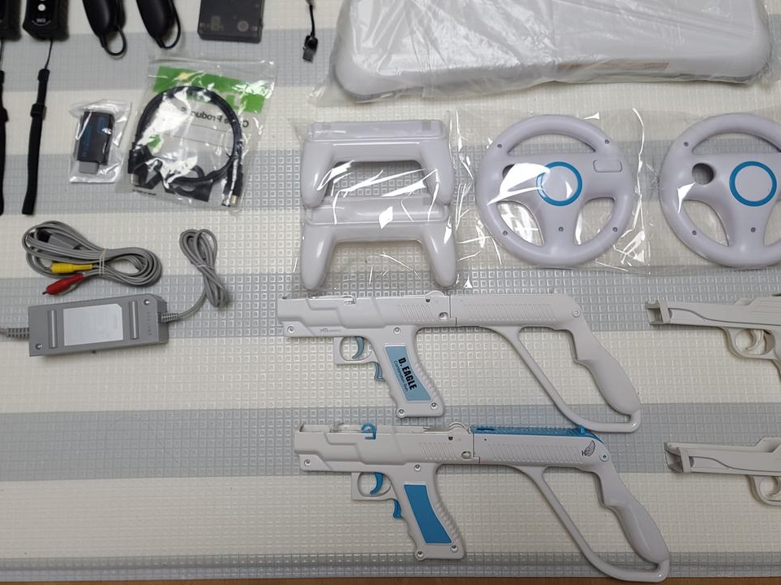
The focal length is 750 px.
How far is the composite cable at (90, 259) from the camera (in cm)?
87.0
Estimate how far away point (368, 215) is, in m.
0.854
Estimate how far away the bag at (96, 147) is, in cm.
90.7
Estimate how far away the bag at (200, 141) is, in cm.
90.5
